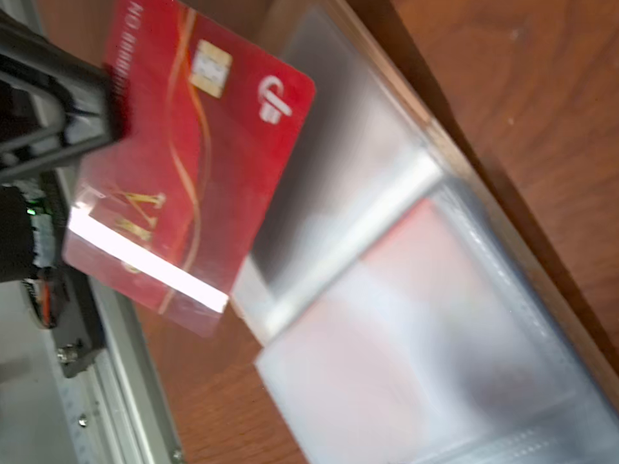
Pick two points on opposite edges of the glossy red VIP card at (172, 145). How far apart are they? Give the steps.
True size ≈ 8.6 cm
Endpoints: (112, 287), (223, 28)
Apparent size = √((223 - 112)² + (287 - 28)²) = 282 px
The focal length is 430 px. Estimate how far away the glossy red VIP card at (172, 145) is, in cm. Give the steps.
Depth = focal length × true size / apparent size = 430 × 8.6 / 282 = 13.1 cm
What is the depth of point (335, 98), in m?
0.124
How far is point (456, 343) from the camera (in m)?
0.111
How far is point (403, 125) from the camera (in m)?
0.112
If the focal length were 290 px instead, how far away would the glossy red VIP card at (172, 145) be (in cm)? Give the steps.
Depth = focal length × true size / apparent size = 290 × 8.6 / 282 = 8.8 cm
